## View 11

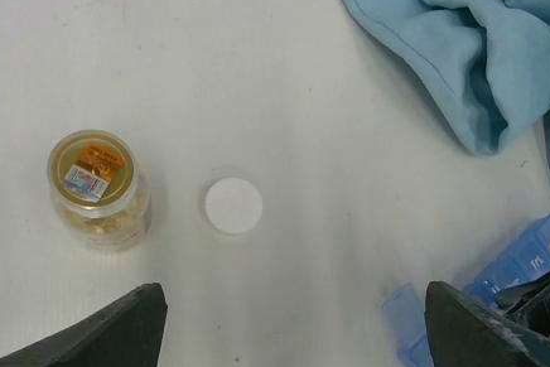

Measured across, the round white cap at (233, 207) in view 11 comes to 40 mm.
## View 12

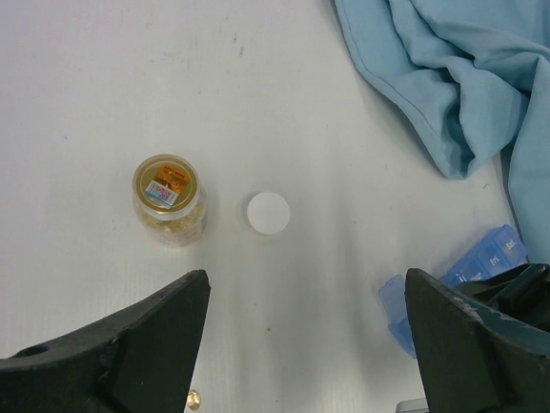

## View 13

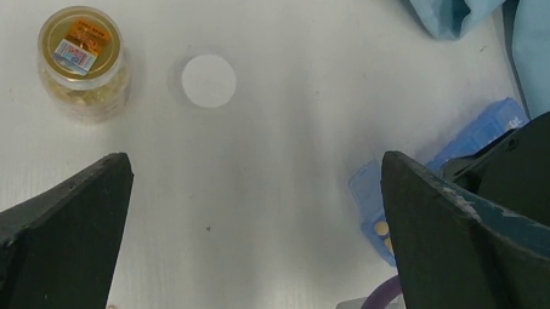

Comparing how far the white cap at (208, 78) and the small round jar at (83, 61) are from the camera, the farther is the white cap.
